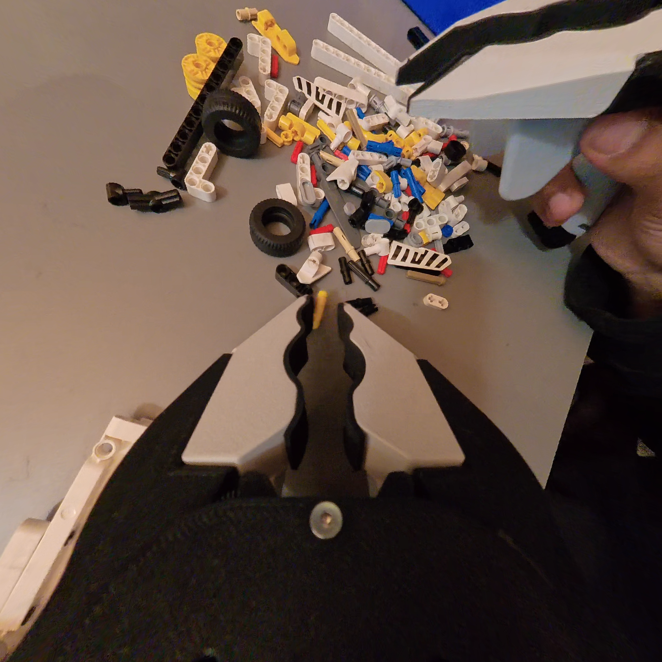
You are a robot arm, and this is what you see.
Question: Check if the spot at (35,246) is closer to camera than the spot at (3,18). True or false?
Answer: true

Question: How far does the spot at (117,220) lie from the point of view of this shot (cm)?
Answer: 14.1 centimetres

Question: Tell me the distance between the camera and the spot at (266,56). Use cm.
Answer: 18.0 centimetres

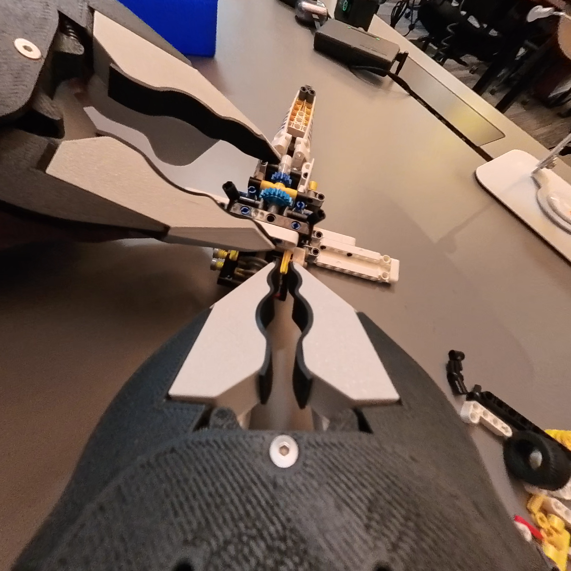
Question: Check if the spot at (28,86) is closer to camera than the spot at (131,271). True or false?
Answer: true

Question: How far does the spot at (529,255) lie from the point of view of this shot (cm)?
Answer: 27.4 centimetres

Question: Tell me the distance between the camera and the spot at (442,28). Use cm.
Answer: 132.5 centimetres

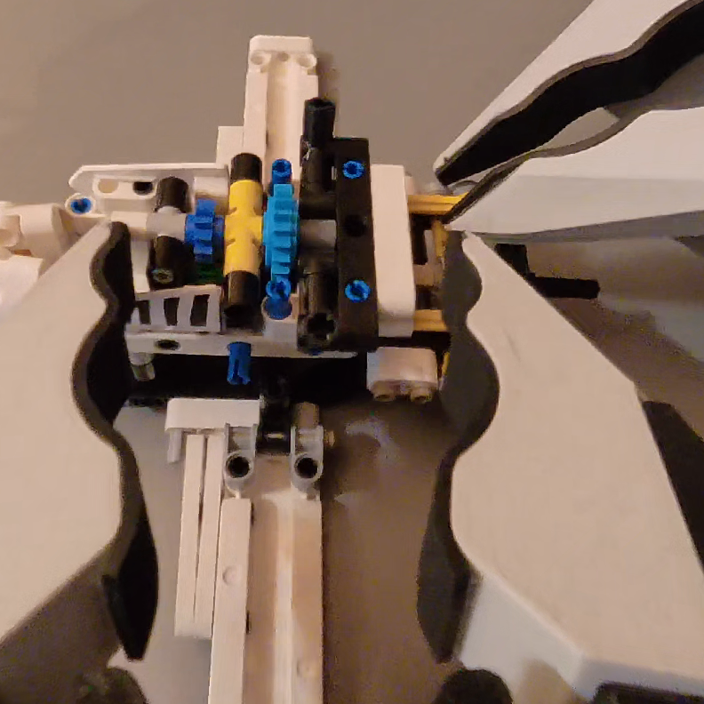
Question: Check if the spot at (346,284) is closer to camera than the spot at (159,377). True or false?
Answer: true

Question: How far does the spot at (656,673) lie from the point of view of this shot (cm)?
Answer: 6.6 centimetres

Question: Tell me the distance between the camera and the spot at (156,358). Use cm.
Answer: 17.0 centimetres

